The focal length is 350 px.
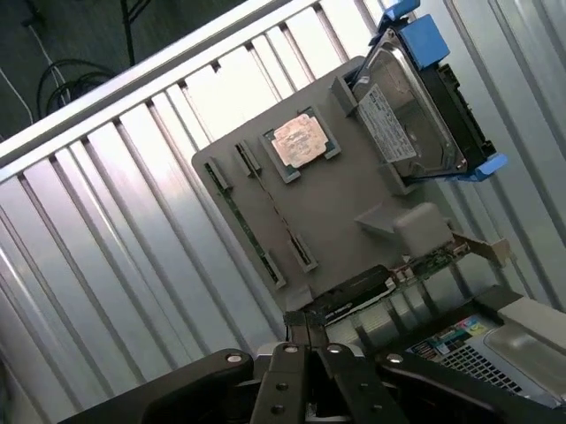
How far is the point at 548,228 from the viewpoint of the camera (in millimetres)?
366

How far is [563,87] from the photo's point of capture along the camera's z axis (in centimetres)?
35.7

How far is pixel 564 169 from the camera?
1.187 feet

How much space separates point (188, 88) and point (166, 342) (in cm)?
27.3

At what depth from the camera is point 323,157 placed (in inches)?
13.95

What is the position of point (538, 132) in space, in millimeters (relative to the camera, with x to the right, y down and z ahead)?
(268, -88, 360)

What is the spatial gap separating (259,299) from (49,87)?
1.230 metres

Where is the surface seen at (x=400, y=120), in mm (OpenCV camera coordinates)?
(87, -70, 255)

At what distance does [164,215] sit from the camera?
14.49 inches

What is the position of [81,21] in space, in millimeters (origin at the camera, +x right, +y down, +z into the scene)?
(-671, -653, 1153)

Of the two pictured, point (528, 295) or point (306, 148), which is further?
point (528, 295)

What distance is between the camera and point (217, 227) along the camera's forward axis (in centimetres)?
36.9

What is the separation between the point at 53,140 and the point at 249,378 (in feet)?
1.231

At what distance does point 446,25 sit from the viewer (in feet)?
1.165

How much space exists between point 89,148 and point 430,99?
334 millimetres

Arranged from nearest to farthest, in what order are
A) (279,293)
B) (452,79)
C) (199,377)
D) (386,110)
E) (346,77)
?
(199,377) → (452,79) → (386,110) → (346,77) → (279,293)

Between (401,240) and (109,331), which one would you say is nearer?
(401,240)

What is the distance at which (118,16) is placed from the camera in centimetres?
114.5

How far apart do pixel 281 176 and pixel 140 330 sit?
0.747 ft

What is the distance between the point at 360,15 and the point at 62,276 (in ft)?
1.374

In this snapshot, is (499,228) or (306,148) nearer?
(306,148)

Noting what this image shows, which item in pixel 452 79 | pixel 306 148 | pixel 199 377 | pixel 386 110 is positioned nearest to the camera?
pixel 199 377

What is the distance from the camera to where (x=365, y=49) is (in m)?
0.354
